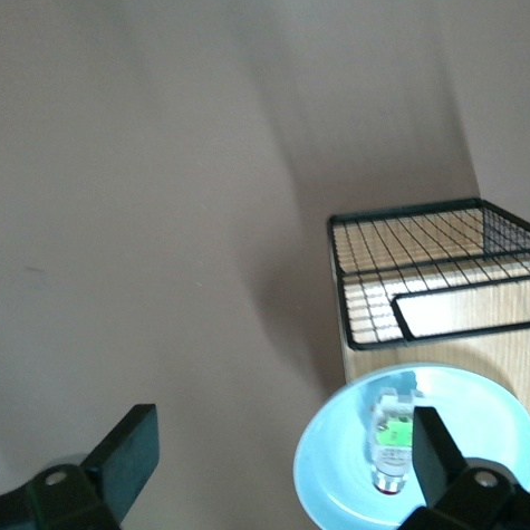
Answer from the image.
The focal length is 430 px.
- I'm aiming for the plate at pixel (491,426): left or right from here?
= right
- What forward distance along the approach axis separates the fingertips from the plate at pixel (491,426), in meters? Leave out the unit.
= 0.163
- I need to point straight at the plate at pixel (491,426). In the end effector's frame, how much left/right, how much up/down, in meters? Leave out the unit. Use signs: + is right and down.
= (0.149, 0.076)
